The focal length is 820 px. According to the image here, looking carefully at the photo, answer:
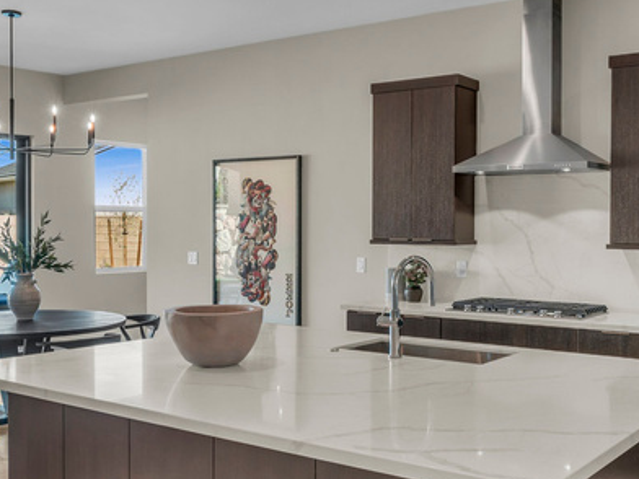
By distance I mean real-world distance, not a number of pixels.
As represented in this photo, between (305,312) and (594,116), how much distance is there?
258 cm

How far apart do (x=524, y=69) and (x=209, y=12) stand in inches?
83.9

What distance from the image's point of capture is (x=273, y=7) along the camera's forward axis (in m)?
5.38

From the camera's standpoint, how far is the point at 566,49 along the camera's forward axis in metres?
4.88

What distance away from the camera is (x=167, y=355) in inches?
124

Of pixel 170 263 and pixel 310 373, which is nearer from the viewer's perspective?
pixel 310 373

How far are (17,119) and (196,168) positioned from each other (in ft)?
6.13

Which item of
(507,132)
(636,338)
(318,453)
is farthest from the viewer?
(507,132)

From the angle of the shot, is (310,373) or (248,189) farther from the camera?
(248,189)

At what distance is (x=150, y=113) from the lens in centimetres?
723

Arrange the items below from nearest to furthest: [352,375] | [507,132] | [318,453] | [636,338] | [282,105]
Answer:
[318,453]
[352,375]
[636,338]
[507,132]
[282,105]

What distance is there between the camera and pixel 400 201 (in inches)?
211

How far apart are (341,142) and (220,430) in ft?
13.3

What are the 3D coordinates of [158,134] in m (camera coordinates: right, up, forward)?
(-1.38, 0.91, 7.20)

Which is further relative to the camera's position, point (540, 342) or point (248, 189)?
point (248, 189)

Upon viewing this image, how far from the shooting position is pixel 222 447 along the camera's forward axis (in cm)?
244

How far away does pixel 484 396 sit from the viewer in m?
2.35

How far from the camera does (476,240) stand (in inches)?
209

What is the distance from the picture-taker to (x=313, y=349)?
3261 millimetres

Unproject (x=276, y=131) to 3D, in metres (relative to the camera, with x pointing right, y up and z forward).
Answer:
(-0.32, 0.84, 6.35)

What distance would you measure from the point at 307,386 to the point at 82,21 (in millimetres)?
4173

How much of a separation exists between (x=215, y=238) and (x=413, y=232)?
6.66 feet

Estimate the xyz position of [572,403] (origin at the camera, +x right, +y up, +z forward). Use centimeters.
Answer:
(71, -46, 224)
